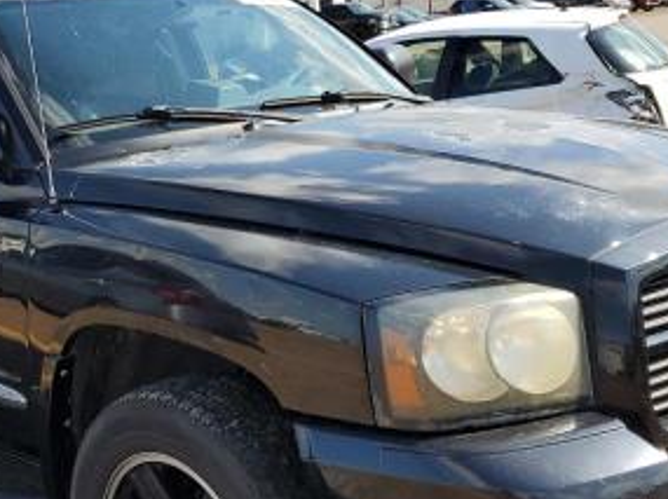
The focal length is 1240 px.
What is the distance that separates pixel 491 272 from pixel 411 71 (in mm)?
2631

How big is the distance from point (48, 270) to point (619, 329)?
4.56 ft

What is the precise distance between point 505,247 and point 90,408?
48.1 inches

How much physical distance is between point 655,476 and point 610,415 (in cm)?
15

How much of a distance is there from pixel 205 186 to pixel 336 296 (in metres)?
0.57

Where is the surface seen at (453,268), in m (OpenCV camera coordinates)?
(0.24, 0.04, 2.58)

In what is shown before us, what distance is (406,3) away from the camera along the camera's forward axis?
246 feet

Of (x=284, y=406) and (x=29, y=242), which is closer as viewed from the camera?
(x=284, y=406)

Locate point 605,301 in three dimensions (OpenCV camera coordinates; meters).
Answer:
(0.53, 0.10, 2.53)

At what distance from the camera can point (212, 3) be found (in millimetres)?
4102

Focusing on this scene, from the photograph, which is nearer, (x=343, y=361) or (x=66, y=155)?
(x=343, y=361)

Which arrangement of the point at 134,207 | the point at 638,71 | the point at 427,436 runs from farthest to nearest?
the point at 638,71 > the point at 134,207 > the point at 427,436

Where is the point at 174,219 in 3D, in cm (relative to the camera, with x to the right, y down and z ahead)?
(-37, -7, 288)

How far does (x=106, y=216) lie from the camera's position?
299cm

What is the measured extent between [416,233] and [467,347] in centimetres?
29

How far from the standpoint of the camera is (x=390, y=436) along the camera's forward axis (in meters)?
2.46

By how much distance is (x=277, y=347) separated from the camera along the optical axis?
2560 mm

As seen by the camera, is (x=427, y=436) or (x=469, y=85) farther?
(x=469, y=85)

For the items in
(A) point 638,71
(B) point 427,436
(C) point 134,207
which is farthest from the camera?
(A) point 638,71

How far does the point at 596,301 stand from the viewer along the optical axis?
2.53 meters

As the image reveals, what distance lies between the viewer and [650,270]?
257cm

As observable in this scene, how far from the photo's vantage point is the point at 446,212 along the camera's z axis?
2693 millimetres

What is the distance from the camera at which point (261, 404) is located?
2.72 metres
